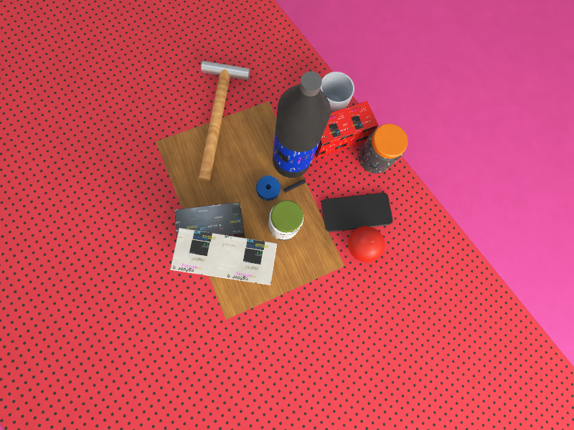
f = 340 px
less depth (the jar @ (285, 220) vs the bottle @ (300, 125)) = bottle
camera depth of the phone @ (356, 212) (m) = 0.758
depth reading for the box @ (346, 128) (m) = 0.720
